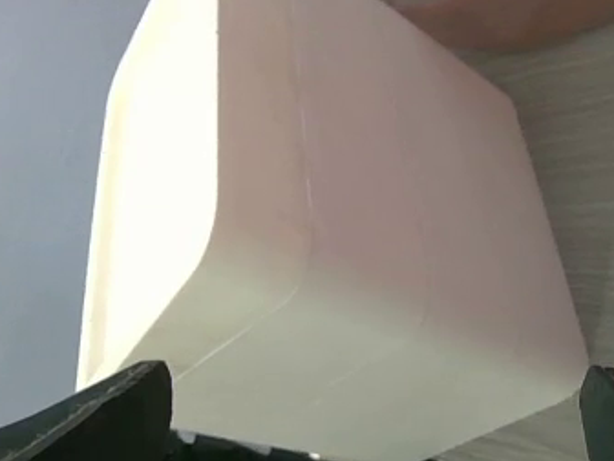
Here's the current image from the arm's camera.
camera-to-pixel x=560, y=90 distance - 537 millimetres
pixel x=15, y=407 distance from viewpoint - 877 millimetres
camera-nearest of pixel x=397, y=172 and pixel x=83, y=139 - pixel x=397, y=172
